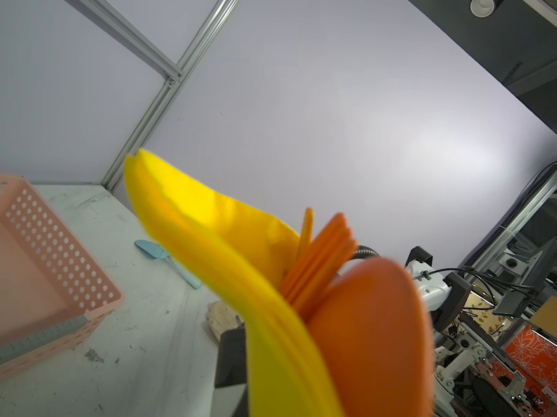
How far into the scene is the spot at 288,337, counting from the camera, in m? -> 0.066 meters
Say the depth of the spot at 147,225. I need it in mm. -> 70 millimeters
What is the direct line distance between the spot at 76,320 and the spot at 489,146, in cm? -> 95.4 centimeters
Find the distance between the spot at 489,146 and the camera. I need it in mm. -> 630 millimeters
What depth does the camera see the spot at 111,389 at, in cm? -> 35.1 centimeters
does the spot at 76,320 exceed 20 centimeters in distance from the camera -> yes
